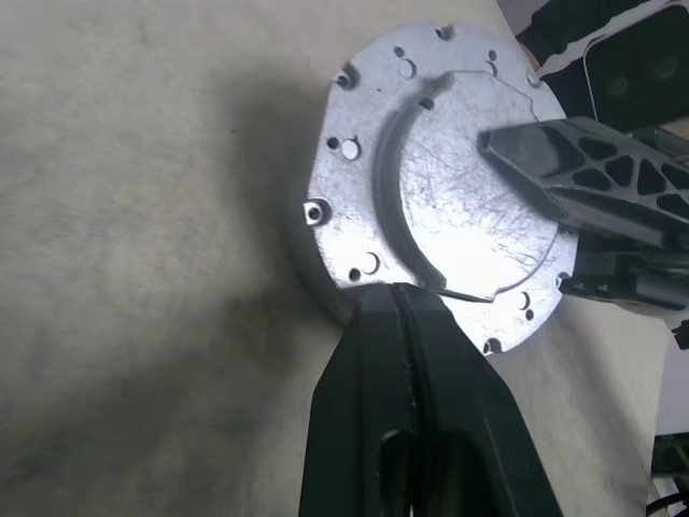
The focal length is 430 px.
Estimate how far from the lens the surface at (556, 363) is. Give it in inches.
About 9.1 inches

What's the z-distance of the surface at (167, 42) from the camera? Give it in inches.
About 4.9 inches

Give me the range from the camera to the lid at (458, 206). Give it in inches.
About 4.4 inches

How far away from the viewer does the surface at (26, 498) sit? Give it in inches.
About 2.8 inches

Camera-to-surface at (96, 109) range? Give it in inches.
About 4.0 inches

What's the distance to the surface at (211, 173) from the camera position? Give it in inches.
About 4.7 inches

